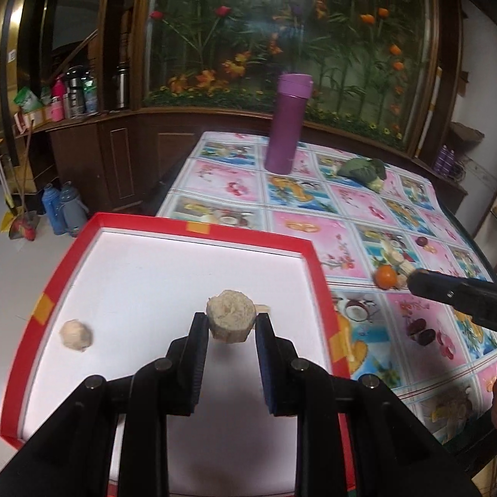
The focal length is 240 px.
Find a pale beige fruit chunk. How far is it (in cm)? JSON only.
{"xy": [231, 319], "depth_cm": 11.4}
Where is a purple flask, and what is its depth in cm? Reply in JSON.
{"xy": [286, 122], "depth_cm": 39.7}
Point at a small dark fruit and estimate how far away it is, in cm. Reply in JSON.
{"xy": [422, 241], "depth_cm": 34.0}
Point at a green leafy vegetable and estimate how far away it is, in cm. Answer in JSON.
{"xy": [364, 170], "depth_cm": 48.4}
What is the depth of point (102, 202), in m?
1.382
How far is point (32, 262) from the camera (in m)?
1.157
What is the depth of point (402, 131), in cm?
108.7
